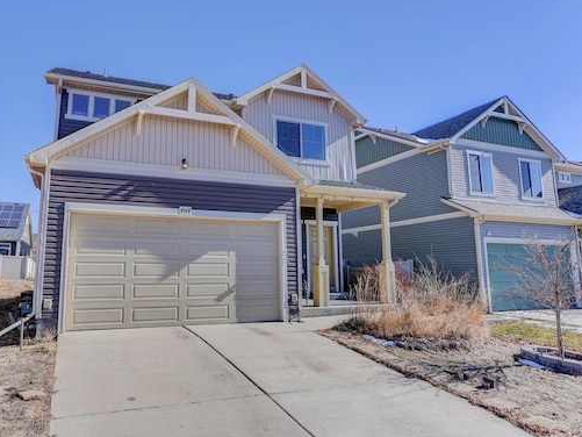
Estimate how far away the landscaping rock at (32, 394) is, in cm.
462.9
